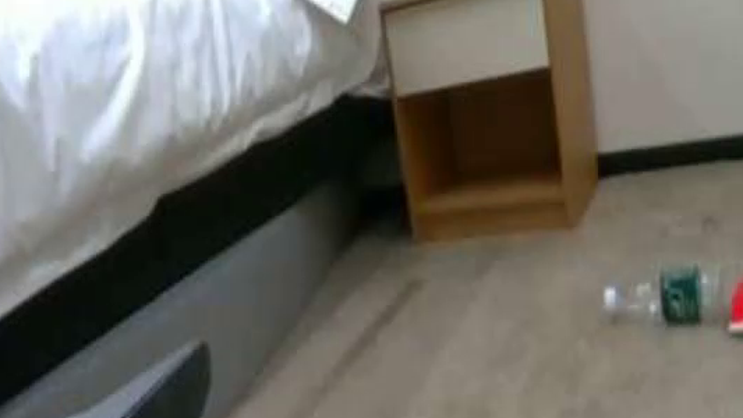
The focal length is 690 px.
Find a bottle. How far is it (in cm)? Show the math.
Pixel: (683, 297)
Opposite edges: (602, 301), (719, 292)
Apparent size = √((719 - 602)² + (301 - 292)²) = 117 px
Real size ≈ 17.4 cm
Depth = focal length × real size / apparent size = 690 × 17.4 / 117 = 102.6 cm
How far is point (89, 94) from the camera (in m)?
0.883
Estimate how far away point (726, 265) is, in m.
1.176
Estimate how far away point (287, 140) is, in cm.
137.5
